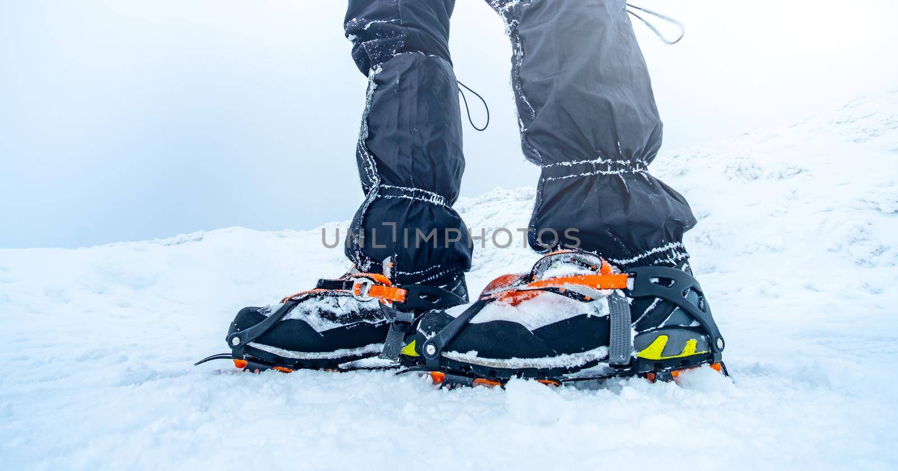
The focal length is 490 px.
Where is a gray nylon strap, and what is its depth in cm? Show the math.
Location: (619, 331)
Edge pixels: (619, 295), (621, 364)
Size in the image = √((621 - 619)² + (364 - 295)²) = 69 px
Physical size ≈ 6.8 cm
Distance = focal length · physical size / size in the image = 490 · 6.8 / 69 = 48.3 cm
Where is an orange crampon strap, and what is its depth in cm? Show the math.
Location: (585, 281)
Edge pixels: (525, 285), (626, 280)
Size in the image = √((626 - 525)² + (285 - 280)²) = 101 px
Physical size ≈ 10.6 cm
Distance = focal length · physical size / size in the image = 490 · 10.6 / 101 = 51.4 cm
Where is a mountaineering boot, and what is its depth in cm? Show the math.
Location: (572, 327)
Edge pixels: (405, 351), (709, 312)
Size in the image = √((709 - 405)² + (351 - 312)²) = 306 px
Physical size ≈ 31.9 cm
Distance = focal length · physical size / size in the image = 490 · 31.9 / 306 = 51.1 cm
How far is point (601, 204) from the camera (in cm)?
55.6
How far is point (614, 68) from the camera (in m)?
0.58
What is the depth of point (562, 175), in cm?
57.8
